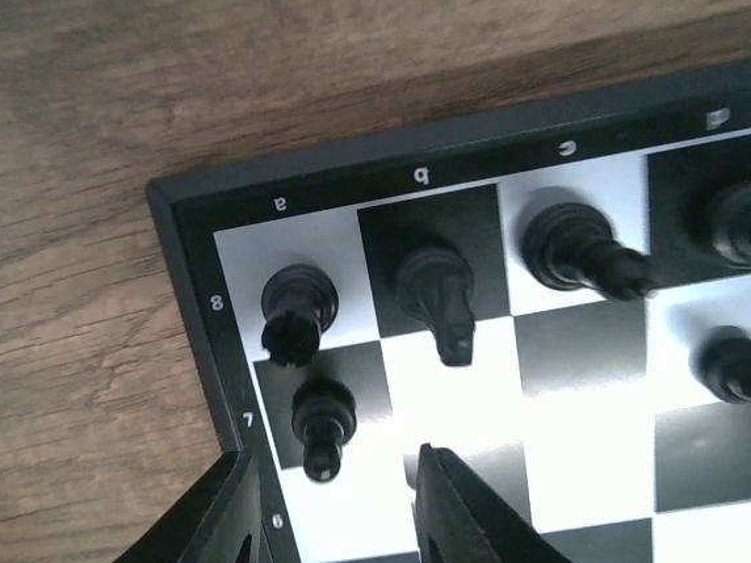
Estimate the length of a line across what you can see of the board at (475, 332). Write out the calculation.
Actual size ≈ 12.6 cm
Edges: (188, 332), (713, 332)
Size in the image = 713 - 188 = 525 px
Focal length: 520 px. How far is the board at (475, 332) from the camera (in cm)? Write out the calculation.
Depth = focal length · actual size / size in the image = 520 · 12.6 / 525 = 12.5 cm
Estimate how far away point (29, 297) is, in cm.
14.0
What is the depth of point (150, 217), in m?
0.133
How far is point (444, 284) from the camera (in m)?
0.096
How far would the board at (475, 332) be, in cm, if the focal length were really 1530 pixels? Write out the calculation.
Depth = focal length · actual size / size in the image = 1530 · 12.6 / 525 = 36.7 cm
